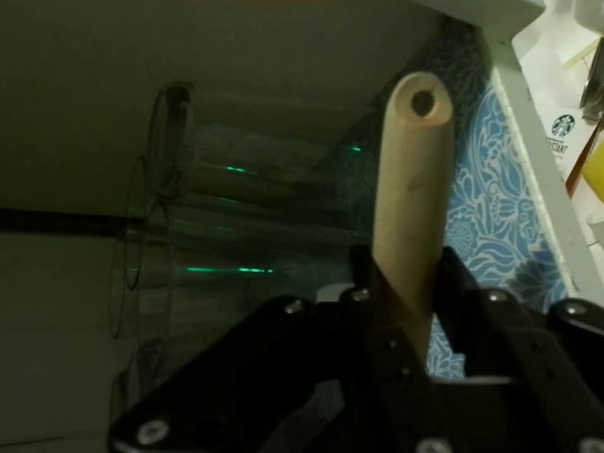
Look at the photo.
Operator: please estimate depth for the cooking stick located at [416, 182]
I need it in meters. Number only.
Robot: 0.138
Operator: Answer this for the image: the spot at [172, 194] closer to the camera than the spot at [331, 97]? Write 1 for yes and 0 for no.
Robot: 1
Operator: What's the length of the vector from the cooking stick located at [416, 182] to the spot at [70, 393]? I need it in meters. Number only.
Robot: 0.335
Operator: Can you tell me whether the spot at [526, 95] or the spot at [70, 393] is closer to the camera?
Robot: spot at [526, 95]
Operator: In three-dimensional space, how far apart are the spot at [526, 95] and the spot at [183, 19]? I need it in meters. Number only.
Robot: 0.169
